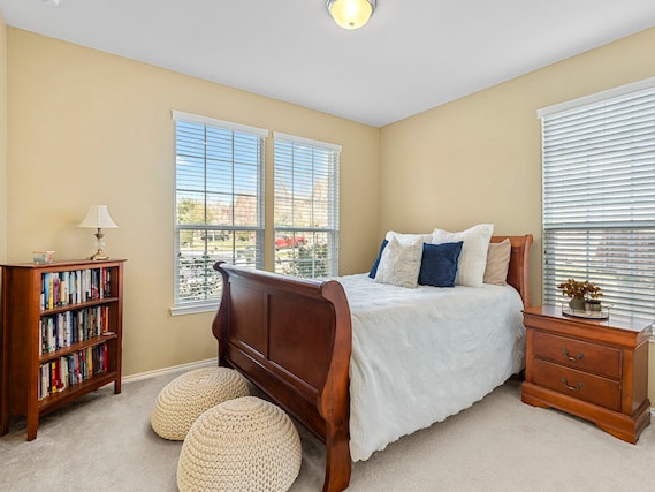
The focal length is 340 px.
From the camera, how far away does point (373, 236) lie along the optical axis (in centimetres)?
455

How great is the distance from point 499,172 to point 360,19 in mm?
1949

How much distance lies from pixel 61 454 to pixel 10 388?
1.89 ft

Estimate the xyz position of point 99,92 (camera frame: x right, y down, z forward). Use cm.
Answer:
(-181, -122, 277)

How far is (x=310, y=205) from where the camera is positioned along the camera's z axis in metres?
4.00

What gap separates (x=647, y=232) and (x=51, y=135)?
438cm

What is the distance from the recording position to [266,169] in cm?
361

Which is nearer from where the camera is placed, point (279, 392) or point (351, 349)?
point (351, 349)

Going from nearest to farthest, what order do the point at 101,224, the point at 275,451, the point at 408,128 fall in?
the point at 275,451
the point at 101,224
the point at 408,128

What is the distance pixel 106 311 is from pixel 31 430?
0.82 m

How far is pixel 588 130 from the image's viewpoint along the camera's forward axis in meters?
2.61

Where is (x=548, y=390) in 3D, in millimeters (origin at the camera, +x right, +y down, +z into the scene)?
(1544, 1004, 2327)

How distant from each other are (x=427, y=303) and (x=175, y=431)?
1692 millimetres

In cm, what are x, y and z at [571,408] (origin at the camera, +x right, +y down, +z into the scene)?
(162, 107, 220)

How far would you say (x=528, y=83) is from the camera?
2.99m

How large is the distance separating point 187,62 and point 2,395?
8.86 feet

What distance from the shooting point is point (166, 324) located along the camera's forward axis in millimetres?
3074

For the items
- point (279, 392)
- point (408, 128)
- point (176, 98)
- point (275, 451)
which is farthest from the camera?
point (408, 128)

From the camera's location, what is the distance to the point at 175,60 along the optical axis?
291 centimetres

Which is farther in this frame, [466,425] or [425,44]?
[425,44]

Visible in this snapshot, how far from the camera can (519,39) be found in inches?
97.5

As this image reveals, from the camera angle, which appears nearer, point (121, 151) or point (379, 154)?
point (121, 151)

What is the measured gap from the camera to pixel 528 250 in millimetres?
2871
